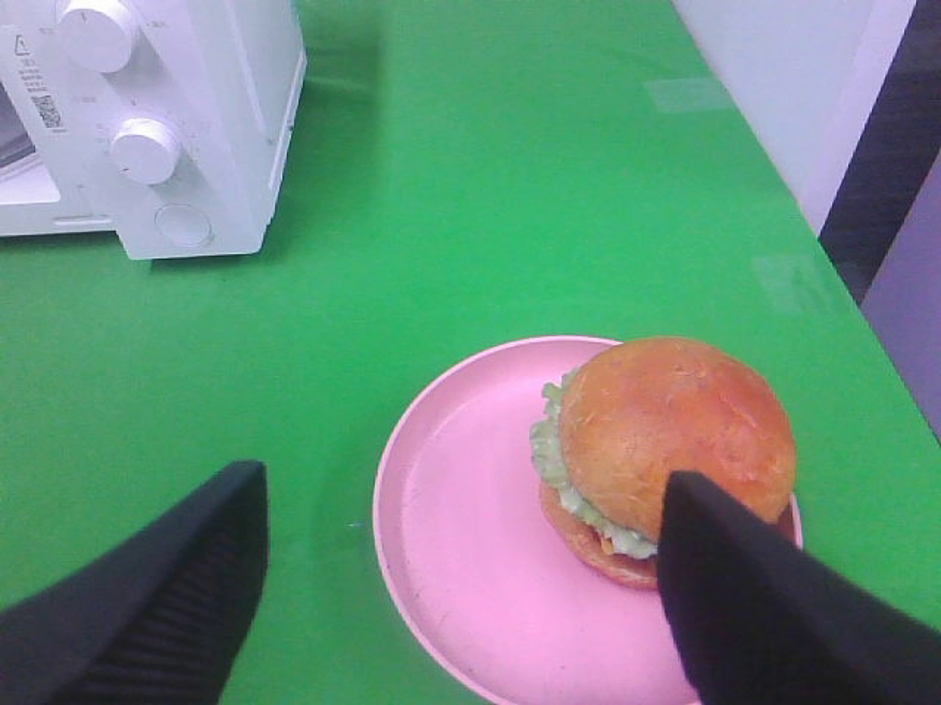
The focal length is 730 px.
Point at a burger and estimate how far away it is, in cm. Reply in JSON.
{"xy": [666, 448], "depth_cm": 31.0}
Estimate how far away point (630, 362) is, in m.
0.334
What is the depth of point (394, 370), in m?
0.462
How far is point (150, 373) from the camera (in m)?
0.467
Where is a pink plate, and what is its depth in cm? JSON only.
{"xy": [471, 573], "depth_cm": 37.0}
